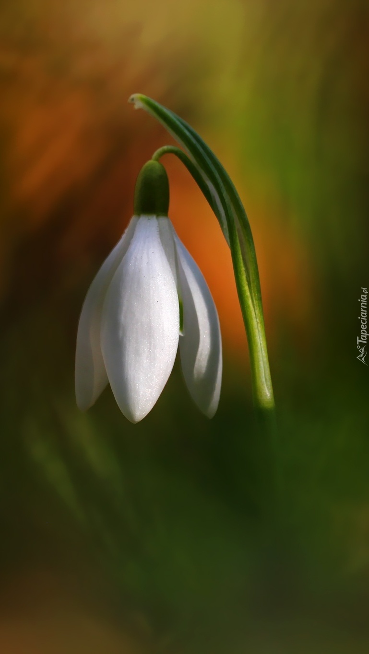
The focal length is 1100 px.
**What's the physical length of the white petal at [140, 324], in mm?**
It's about 23 mm long.

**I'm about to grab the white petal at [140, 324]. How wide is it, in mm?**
The white petal at [140, 324]: about 8 mm.

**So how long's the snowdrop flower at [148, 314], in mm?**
That's around 29 mm.

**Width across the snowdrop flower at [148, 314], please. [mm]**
16 mm

